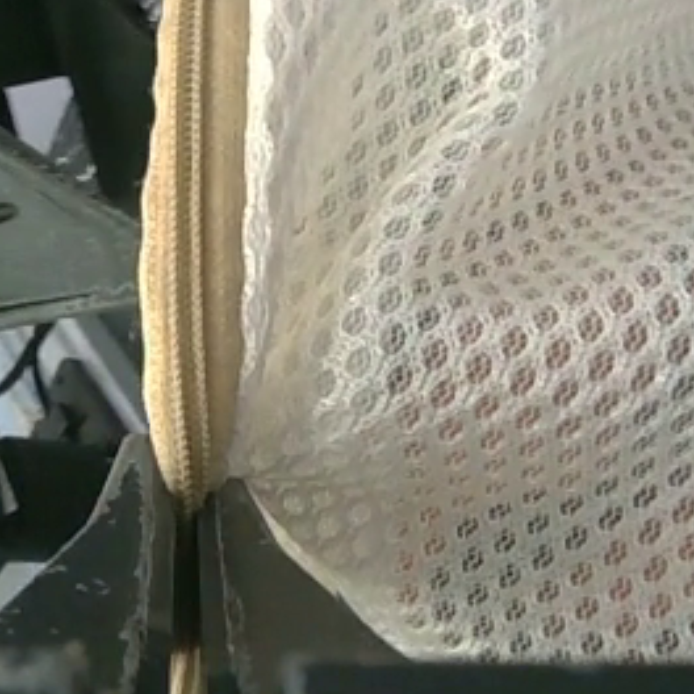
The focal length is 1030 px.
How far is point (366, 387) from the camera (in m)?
0.136
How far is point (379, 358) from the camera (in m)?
0.137
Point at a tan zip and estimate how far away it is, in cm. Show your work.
Position in the image: (195, 185)
Opposite edges: (153, 138), (242, 146)
Apparent size = sqrt((242 - 153)**2 + (146 - 138)**2) = 89 px
Real size ~ 1.1 cm
Distance = focal length * real size / apparent size = 1030 * 1.1 / 89 = 12.7 cm
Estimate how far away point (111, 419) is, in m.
0.566
